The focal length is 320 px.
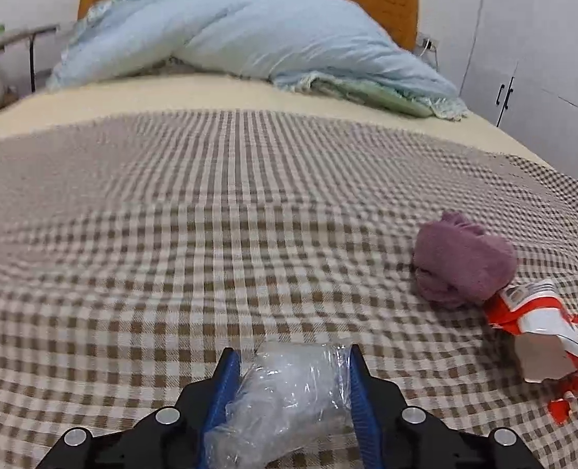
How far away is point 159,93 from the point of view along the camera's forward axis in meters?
0.69

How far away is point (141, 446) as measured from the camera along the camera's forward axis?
5.7 cm

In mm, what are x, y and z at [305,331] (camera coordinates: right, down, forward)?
(9, 53, 168)

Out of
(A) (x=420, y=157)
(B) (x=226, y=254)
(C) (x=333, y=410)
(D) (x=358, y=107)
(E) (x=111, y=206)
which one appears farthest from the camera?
(D) (x=358, y=107)

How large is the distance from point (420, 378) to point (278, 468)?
0.302 ft

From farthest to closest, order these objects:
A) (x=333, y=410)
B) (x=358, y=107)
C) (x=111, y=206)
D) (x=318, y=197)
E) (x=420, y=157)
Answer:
1. (x=358, y=107)
2. (x=420, y=157)
3. (x=318, y=197)
4. (x=111, y=206)
5. (x=333, y=410)

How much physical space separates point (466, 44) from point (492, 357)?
199.6 cm

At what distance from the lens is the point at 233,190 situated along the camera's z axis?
28.8cm

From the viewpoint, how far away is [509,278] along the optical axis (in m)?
0.17

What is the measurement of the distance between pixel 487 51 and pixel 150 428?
6.695 ft

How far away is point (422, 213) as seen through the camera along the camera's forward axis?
0.985 feet

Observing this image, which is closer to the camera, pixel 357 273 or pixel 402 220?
pixel 357 273

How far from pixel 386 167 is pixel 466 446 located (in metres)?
0.37

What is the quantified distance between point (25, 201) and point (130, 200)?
0.14 meters

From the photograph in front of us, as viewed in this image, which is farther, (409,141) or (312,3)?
(312,3)

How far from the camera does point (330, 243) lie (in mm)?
233

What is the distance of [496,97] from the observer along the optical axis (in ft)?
4.34

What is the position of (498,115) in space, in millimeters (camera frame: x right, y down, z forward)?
(1080, -664, 1326)

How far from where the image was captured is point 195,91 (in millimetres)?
706

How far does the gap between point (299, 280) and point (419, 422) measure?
13.7 cm

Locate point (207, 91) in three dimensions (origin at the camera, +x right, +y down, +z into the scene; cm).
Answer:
(-19.2, -35.1, 70.1)

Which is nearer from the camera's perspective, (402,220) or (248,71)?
(402,220)

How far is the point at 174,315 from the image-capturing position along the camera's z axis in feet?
0.54
